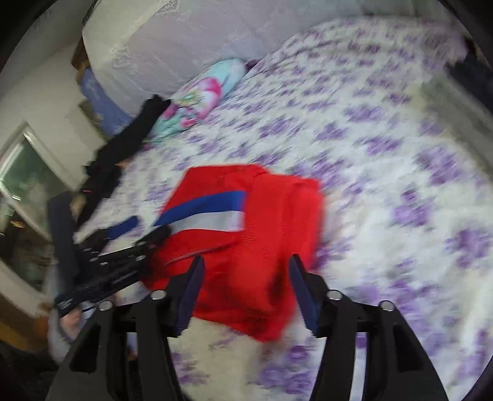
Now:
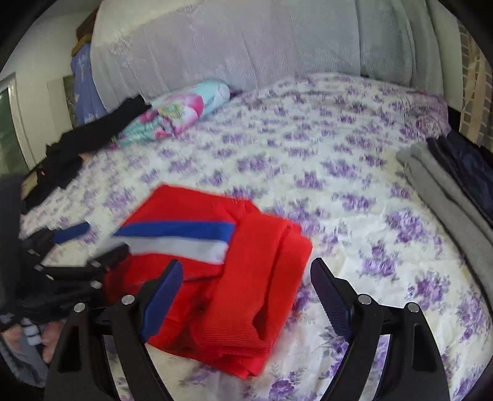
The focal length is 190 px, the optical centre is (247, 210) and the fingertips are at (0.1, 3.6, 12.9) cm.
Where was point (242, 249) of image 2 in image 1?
[252, 214]
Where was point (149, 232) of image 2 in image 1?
[181, 214]
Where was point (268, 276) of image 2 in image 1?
[277, 238]
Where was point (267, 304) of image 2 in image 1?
[280, 265]
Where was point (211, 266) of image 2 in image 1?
[229, 234]
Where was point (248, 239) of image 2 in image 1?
[256, 204]
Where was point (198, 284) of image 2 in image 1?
[220, 252]
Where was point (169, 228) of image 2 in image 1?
[194, 206]
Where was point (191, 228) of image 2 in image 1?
[210, 202]
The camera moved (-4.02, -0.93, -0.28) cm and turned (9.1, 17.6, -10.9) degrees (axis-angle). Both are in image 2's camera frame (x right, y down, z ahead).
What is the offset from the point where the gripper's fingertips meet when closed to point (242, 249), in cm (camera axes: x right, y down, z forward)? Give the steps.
Match in image 1: (252, 214)
Lens distortion: small
Without the rotation = (252, 214) rotated by (-9.1, -17.6, 10.9) degrees = (188, 241)
Disparity in x = 188 - 242 = -54 px
Pixels from centre = 188 - 247 = -59 px
Depth = (focal length * move right - pixels from centre * move ahead) / disparity = (190 * (-4.02) - (-59) * (-0.28)) / (-54) = (-763.8 - 16.52) / (-54) = -780.32 / (-54) = 14.5 cm
Right of the camera = (x - centre x) * depth / focal length = (242 - 247) * 14.5 / 190 = -0.4 cm
Down from the camera = (y - centre y) * depth / focal length = (249 - 210) * 14.5 / 190 = 3.0 cm
From the fingertips = (right, down, depth) - fingertips = (-0.4, 3.0, 14.5) - (0.1, 3.6, 12.9) = (-0.5, -0.6, 1.6) cm
Between the fingers? no
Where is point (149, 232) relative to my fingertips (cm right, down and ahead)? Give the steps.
Match in image 1: (181, 214)
Lens distortion: too large to triangulate
Estimated depth ≈ 17.1 cm
Right of the camera ≈ -9.8 cm
Down from the camera ≈ 2.2 cm
From the fingertips = (right, down, depth) - fingertips = (-9.8, 2.2, 17.1) - (0.1, 3.6, 12.9) = (-9.9, -1.4, 4.2) cm
Between the fingers? no
